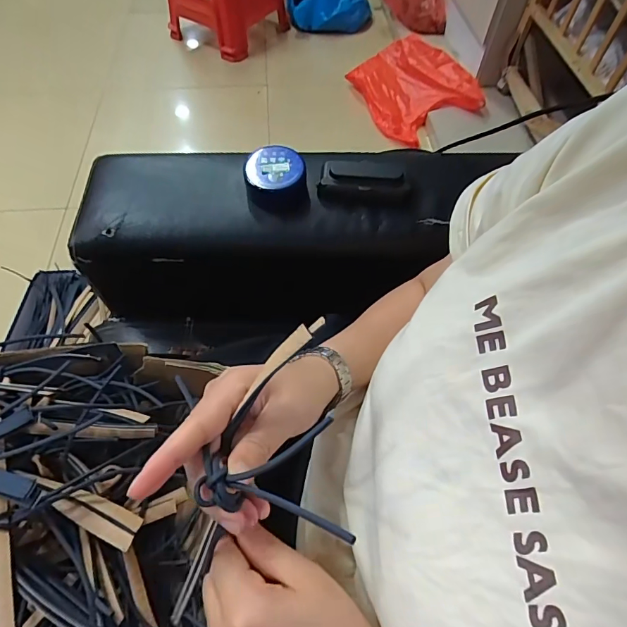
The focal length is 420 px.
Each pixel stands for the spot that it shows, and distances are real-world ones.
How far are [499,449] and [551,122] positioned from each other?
4.120ft

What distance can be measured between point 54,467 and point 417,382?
0.284m

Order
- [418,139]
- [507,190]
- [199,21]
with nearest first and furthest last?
[507,190] < [418,139] < [199,21]

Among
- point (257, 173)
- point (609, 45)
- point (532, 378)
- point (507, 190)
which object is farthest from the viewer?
point (609, 45)

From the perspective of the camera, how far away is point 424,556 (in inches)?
8.33

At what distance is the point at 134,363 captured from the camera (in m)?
0.383

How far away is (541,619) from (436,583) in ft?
0.151

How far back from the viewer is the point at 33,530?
0.969ft

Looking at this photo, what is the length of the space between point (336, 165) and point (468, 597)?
1.371 feet

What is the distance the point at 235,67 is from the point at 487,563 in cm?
163.8

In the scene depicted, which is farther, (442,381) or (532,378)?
(442,381)

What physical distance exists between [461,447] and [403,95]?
1.386 metres

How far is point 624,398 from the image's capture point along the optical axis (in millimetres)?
180

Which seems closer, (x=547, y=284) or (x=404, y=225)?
(x=547, y=284)

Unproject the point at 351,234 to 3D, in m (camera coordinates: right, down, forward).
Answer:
(0.044, -0.090, 0.482)

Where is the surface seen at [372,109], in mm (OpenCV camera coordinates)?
(187, -647, 1339)

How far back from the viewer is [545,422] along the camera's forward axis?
0.656 ft

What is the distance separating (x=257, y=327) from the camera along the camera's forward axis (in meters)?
0.614

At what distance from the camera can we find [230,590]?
0.225 meters

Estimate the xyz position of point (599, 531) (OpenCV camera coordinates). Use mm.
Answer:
(115, 88, 170)

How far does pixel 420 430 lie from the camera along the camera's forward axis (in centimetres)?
24.2

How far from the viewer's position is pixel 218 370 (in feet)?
1.204

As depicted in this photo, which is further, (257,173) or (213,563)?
(257,173)
